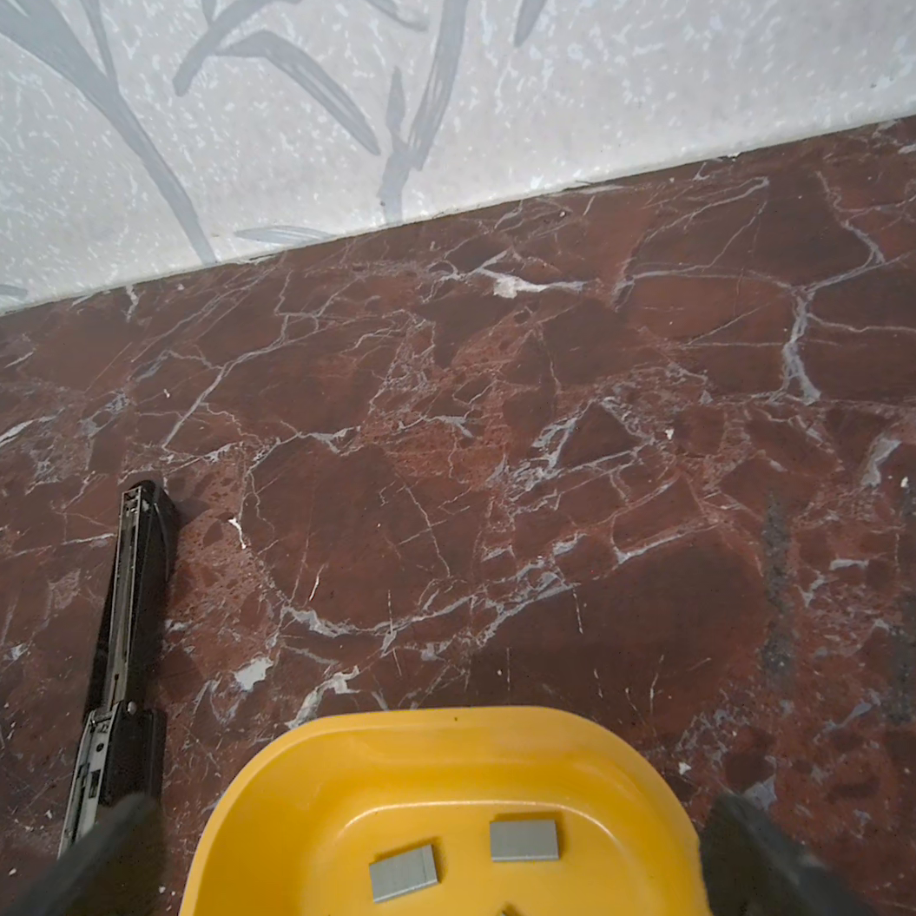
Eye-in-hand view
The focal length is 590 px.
For the fingertips to be even with the yellow tray at (364, 785), the arm must advance 0.102 meters.
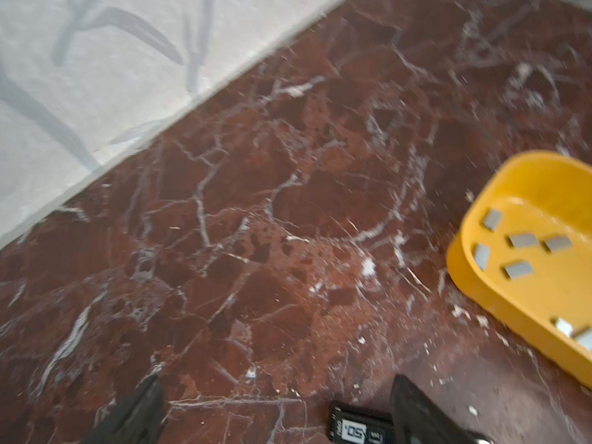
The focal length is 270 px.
For the fingertips to be even with the yellow tray at (551, 195), the arm must advance 0.224 meters.
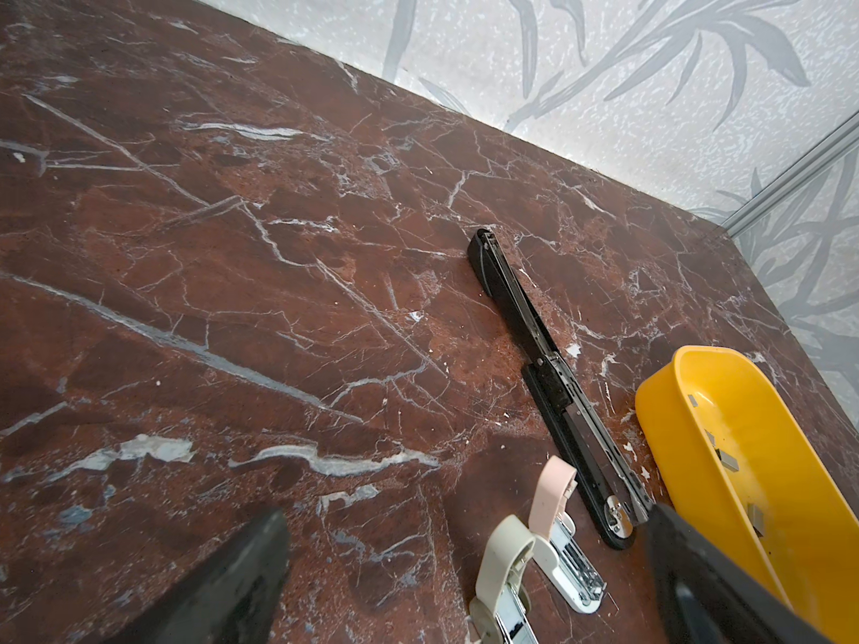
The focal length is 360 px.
For the fingertips to be even with the yellow tray at (813, 560), the arm must advance 0.147 meters.
